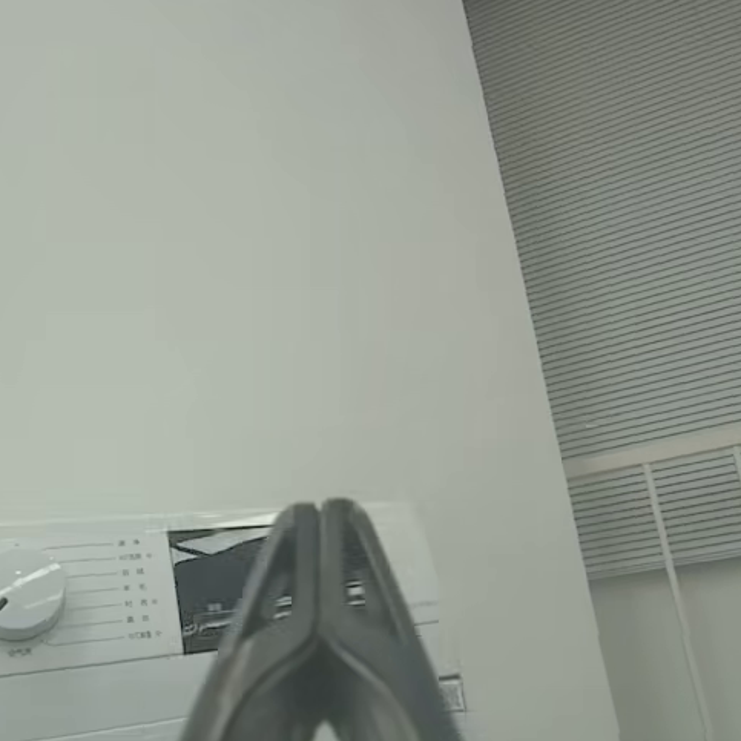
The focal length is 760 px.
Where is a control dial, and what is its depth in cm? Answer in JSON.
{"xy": [23, 579], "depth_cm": 46.2}
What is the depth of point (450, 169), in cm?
130.9
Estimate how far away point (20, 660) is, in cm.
45.4
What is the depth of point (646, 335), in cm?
168.0
